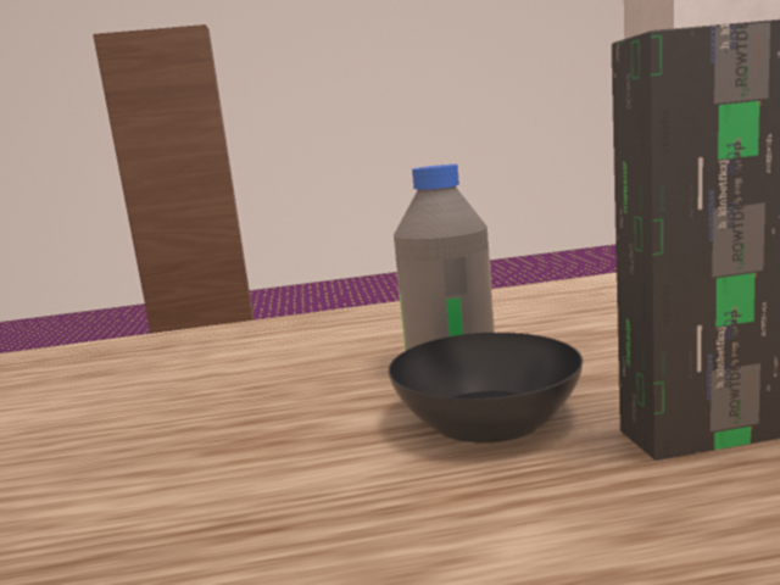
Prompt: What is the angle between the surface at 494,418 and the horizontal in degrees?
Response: 62

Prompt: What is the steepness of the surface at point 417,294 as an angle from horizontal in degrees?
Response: 90

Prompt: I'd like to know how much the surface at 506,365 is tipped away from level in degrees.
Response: 55

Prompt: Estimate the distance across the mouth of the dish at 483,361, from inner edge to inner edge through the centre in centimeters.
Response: 10

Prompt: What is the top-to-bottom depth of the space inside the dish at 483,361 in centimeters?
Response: 3

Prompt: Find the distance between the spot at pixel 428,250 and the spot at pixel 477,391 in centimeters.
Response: 9

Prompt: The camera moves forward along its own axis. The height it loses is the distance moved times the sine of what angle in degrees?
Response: 13

